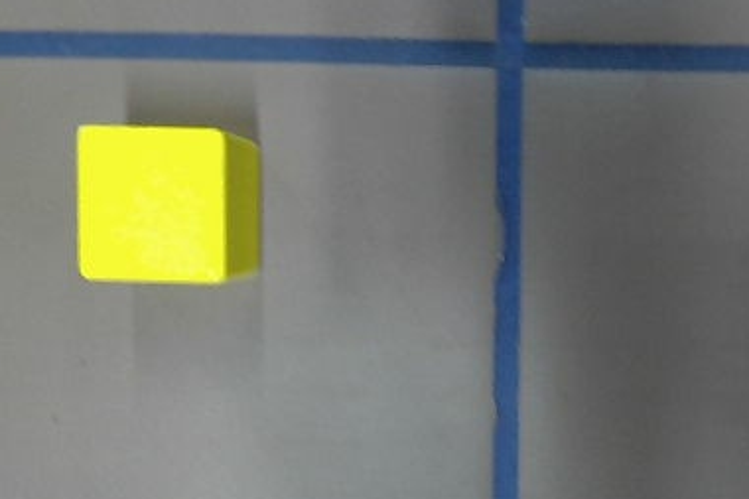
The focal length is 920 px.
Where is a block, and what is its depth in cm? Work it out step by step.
Pixel: (168, 196)
Edge pixels: (79, 205), (259, 205)
Span in pixels = 259 - 79 = 180 px
True span: about 6.4 cm
Distance = focal length * true span / span in pixels = 920 * 6.4 / 180 = 32.7 cm
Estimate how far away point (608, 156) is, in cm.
35.6
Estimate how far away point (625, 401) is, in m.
0.363
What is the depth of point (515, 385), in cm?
36.3
